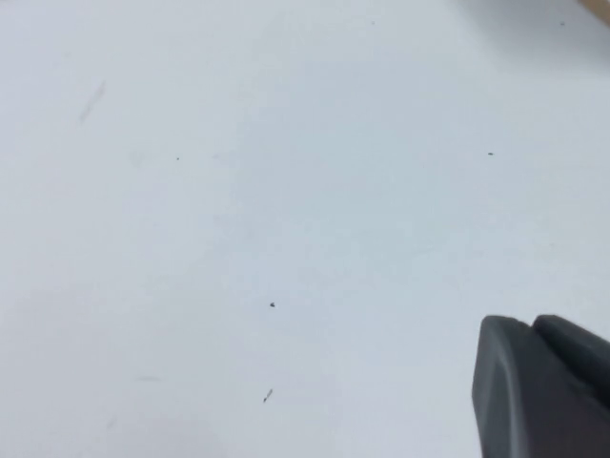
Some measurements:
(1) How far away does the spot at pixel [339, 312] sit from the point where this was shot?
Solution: Around 27.7 centimeters.
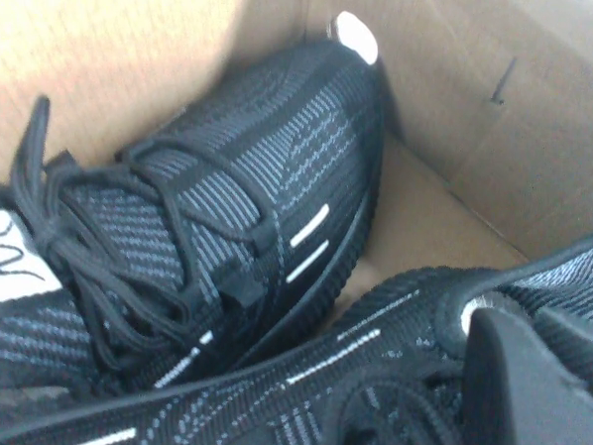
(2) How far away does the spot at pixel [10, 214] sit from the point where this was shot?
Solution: Around 16.3 centimeters.
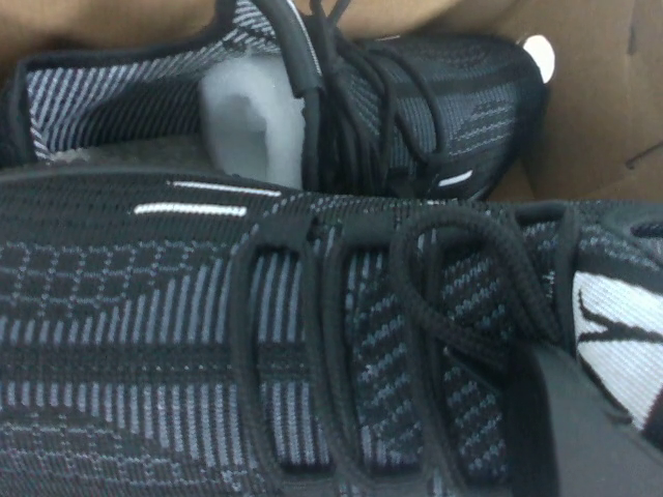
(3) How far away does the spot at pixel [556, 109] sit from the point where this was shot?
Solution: Around 32.9 centimeters.
